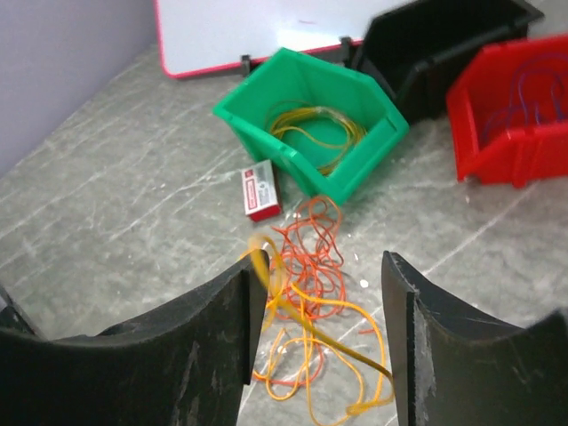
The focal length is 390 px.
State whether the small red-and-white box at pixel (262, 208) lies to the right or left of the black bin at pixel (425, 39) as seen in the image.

left

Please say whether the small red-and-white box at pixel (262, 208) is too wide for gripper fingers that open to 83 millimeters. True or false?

False.

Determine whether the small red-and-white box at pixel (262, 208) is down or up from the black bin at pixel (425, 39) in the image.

down

